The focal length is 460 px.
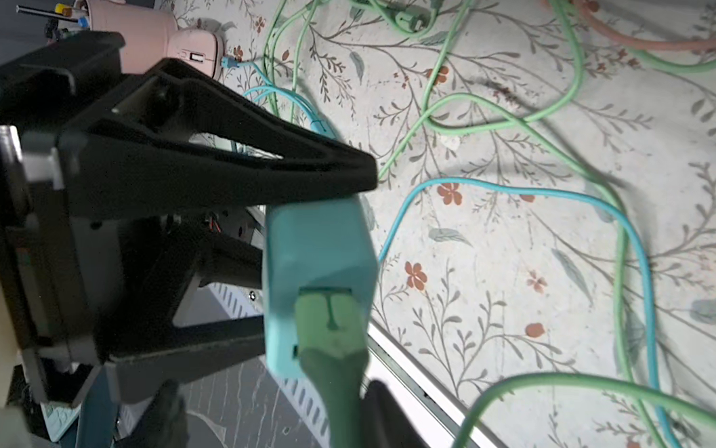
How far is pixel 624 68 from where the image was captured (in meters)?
0.245

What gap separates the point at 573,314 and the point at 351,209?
20.1 centimetres

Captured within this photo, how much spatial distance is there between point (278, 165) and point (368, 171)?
25 millimetres

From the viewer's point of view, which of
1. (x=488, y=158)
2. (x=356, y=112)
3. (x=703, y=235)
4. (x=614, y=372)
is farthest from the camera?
(x=356, y=112)

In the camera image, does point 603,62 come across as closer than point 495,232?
Yes

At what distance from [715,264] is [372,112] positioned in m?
0.209

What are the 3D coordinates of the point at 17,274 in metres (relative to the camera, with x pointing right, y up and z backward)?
(-0.087, -0.012, -0.107)

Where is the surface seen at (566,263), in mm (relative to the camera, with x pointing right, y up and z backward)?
(110, -17, -278)

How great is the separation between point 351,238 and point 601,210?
0.195 m

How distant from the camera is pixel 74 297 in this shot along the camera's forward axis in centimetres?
10.8

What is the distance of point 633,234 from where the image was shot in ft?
0.815

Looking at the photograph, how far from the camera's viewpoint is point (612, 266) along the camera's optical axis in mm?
264

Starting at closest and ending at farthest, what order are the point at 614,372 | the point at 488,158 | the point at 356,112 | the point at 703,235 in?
the point at 703,235
the point at 614,372
the point at 488,158
the point at 356,112

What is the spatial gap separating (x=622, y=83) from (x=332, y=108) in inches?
8.05

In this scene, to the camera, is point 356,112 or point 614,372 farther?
point 356,112

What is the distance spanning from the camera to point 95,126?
3.79 inches

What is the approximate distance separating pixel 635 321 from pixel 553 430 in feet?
0.252

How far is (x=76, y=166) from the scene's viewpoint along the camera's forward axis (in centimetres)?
9.3

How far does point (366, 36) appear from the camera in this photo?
348 millimetres

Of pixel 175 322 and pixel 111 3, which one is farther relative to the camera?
pixel 111 3

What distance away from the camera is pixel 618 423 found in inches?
10.81

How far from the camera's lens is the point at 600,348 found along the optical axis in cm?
27.4

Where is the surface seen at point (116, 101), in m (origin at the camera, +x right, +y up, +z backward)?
(-0.063, 0.030, -0.107)
